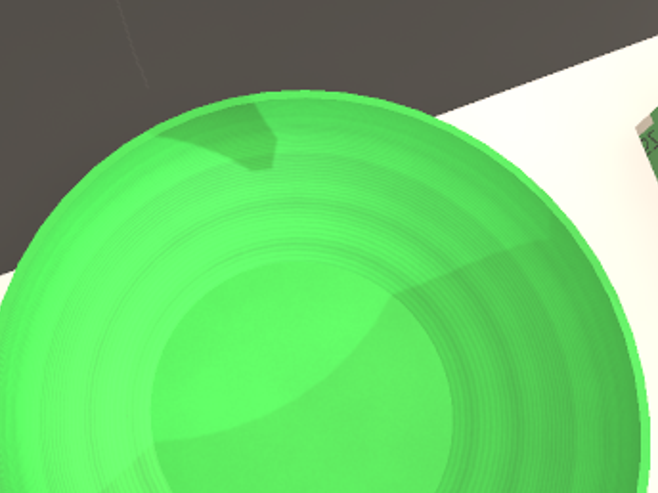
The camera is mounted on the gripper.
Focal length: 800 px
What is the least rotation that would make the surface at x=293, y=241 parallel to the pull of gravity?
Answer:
Around 62 degrees.
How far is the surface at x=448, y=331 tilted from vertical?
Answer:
Around 62 degrees.
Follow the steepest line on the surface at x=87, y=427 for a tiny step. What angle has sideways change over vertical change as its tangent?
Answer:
Around 56 degrees.
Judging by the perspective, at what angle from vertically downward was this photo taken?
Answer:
Around 21 degrees.
